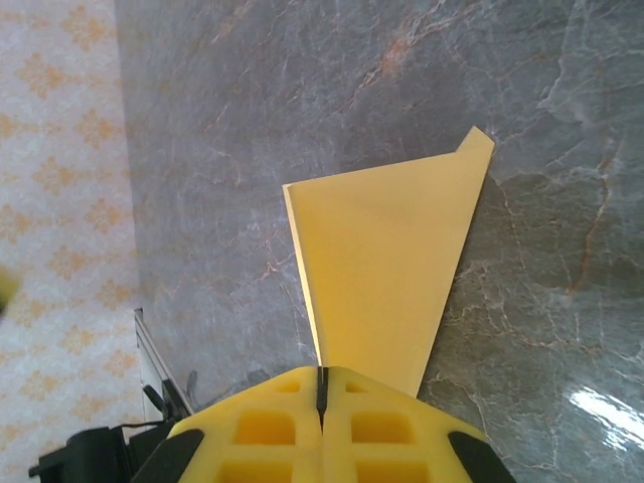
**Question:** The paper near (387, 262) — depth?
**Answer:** 5.4 in

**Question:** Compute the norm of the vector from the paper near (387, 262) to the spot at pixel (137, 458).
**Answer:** 17.6 in

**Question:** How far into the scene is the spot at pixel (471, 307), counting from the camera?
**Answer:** 5.3 in

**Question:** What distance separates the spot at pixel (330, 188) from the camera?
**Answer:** 5.3 in

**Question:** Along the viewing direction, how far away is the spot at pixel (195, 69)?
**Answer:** 12.4 in

